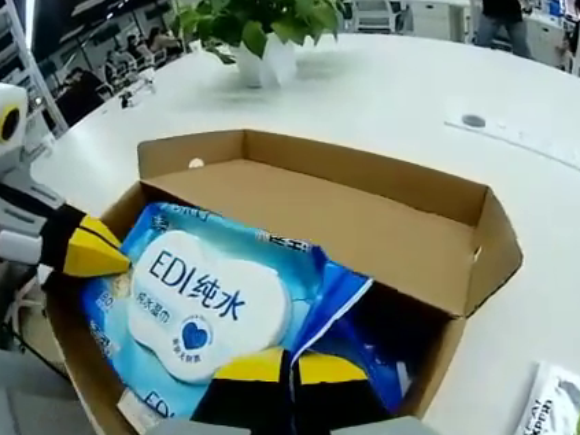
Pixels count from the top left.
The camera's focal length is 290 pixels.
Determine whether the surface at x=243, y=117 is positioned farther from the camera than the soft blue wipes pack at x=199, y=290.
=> yes
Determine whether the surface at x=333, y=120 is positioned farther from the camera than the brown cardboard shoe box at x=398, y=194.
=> yes
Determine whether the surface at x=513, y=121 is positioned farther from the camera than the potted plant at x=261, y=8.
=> no
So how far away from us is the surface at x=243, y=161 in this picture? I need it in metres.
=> 0.365 m
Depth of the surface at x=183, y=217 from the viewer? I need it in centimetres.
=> 18.3 cm
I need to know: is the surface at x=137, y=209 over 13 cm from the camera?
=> yes
